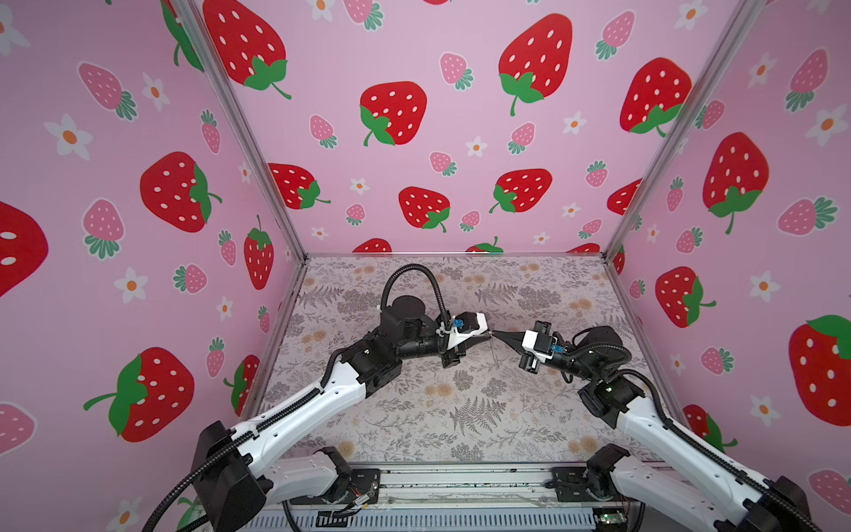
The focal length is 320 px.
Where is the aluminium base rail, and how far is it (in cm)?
(496, 497), 74.6 cm
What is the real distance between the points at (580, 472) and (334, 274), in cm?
96.3
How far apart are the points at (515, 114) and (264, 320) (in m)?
0.971
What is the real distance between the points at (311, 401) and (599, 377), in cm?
47.3
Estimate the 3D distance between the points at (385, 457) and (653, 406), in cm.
59.8
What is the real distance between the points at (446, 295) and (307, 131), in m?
0.651
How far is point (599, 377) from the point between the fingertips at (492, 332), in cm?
20.6
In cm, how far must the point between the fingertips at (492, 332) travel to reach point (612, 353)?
21.6
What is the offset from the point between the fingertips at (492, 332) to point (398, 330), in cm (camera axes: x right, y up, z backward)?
-17.5, 2.1, 13.0
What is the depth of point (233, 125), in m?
0.859
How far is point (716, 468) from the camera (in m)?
0.446
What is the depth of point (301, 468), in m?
0.560
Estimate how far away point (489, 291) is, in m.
1.138
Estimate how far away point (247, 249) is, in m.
0.947
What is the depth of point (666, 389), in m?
0.958
